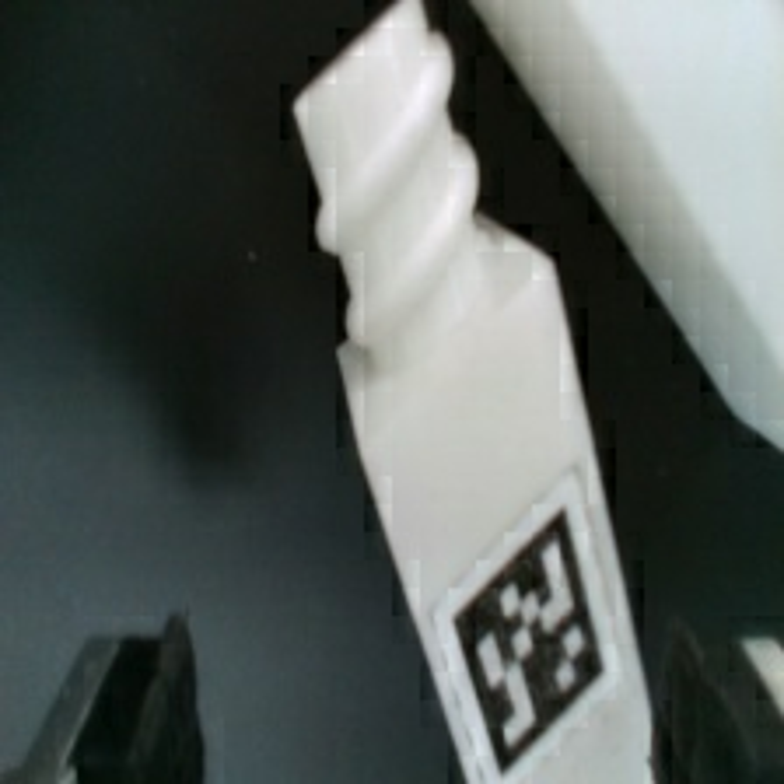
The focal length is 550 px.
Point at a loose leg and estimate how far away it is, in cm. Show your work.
Pixel: (449, 386)
Opposite edges: (356, 429), (578, 380)
Size in pixels = √((578 − 356)² + (429 − 380)²) = 227 px
Physical size ≈ 3.4 cm
Depth = focal length × physical size / size in pixels = 550 × 3.4 / 227 = 8.2 cm
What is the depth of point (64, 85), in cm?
8.6
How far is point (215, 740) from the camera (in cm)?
11.1
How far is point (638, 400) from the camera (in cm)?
11.9
